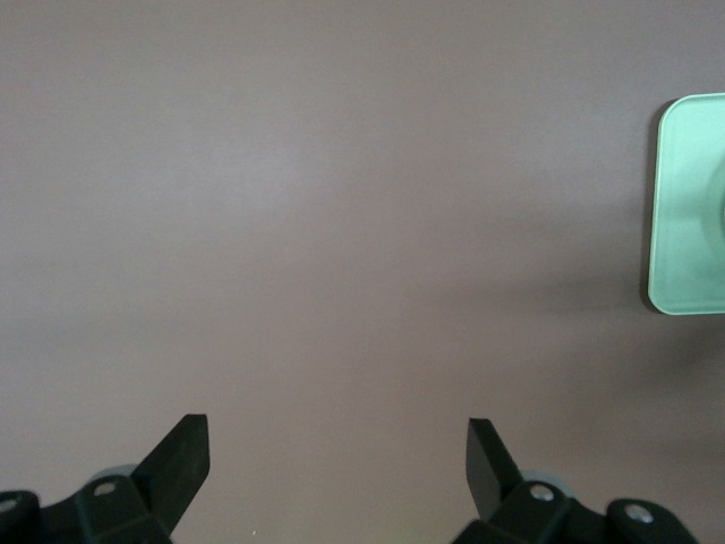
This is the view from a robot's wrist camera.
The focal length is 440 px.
Q1. Estimate the distance that separates the tray at column 691, row 204 and the table at column 339, row 442. In mm, please.
A1. ~553 millimetres.

Q2. Say whether the table at column 339, row 442 is located less than 1000 millimetres from the camera that shot this.
A2. Yes.

Q3. Is the spot at pixel column 454, row 221 farther from the camera than the spot at pixel column 554, row 503?
A3. Yes.

Q4. Compute the depth of the spot at pixel column 239, row 482 in camera coordinates. In mm, please.
A4. ~638 millimetres.

